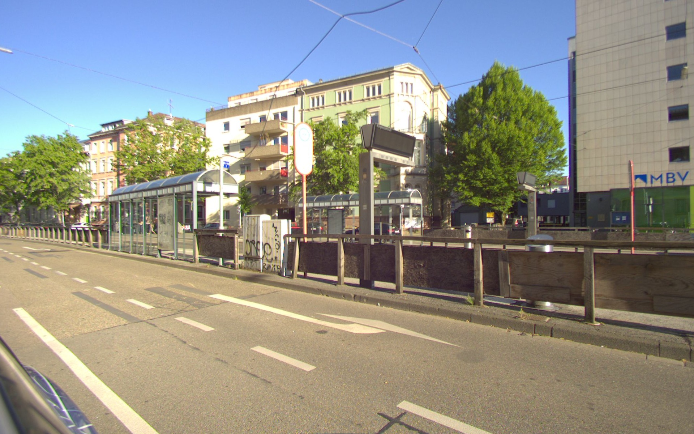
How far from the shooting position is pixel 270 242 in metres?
8.98

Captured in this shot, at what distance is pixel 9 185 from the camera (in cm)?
5840

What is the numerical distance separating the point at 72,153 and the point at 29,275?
58216mm

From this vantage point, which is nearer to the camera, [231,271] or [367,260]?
[367,260]

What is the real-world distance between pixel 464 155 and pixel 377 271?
27.0 m

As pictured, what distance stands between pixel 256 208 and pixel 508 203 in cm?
2767

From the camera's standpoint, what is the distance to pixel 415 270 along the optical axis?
629cm

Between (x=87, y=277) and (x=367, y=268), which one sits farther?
(x=87, y=277)

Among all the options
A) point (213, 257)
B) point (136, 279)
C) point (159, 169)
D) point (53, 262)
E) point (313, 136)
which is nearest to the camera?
point (313, 136)

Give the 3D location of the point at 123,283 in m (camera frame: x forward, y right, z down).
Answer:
(8.72, -5.27, 1.58)

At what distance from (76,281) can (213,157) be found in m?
40.5

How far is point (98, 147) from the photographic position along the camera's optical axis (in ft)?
197

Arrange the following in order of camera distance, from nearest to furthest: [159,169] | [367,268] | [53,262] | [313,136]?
1. [367,268]
2. [313,136]
3. [53,262]
4. [159,169]

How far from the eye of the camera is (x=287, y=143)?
4145 centimetres

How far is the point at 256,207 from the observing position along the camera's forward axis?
4358cm

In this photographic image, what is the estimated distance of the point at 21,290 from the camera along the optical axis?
7.93 m

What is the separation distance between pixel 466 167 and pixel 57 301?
27710 millimetres

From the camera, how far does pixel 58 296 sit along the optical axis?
7213 millimetres

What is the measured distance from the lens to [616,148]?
3186 cm

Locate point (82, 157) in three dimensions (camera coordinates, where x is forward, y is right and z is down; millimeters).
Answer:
(58431, -42042, -9179)

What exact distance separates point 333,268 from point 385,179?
2917 cm

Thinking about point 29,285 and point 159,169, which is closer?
point 29,285

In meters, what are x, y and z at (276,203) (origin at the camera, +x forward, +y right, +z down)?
(40.31, -7.28, -1.29)
